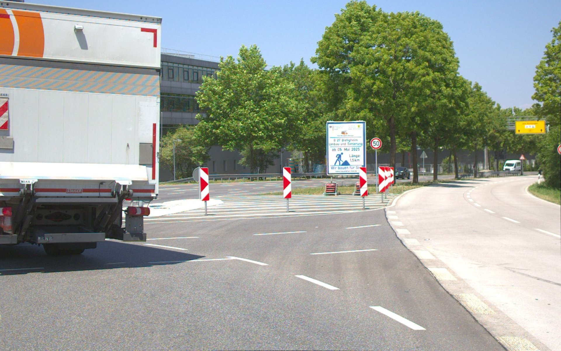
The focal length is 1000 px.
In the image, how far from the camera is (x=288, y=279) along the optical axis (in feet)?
43.0

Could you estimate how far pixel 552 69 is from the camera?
6630 cm

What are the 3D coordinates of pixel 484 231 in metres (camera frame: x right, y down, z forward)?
(4.73, 1.35, 22.99)

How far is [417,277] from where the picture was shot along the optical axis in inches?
531

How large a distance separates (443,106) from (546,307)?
66.0 meters

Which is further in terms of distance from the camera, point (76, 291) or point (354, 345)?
point (76, 291)

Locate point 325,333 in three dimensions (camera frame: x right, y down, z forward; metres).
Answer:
(0.42, 1.43, 8.91)

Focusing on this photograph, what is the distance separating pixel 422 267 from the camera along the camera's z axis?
48.9 ft

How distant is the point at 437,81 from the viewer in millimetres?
69226

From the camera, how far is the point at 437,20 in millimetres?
74886

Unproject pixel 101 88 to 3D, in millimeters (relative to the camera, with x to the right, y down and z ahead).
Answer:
(-2366, -1112, 13394)

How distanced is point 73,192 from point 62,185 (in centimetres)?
17

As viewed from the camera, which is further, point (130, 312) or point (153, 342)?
point (130, 312)

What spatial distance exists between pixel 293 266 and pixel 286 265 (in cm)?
26

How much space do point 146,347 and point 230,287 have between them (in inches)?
158

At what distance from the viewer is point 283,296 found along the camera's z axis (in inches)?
451

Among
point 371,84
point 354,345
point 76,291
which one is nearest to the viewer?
point 354,345

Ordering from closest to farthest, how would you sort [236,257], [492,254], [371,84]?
1. [236,257]
2. [492,254]
3. [371,84]

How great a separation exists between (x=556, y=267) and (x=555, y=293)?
130 inches

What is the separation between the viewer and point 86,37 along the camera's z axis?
13.3 meters

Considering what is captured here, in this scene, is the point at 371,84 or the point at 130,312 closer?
the point at 130,312

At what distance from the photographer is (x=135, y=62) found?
1365 cm

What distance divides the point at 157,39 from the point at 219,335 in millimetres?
6185
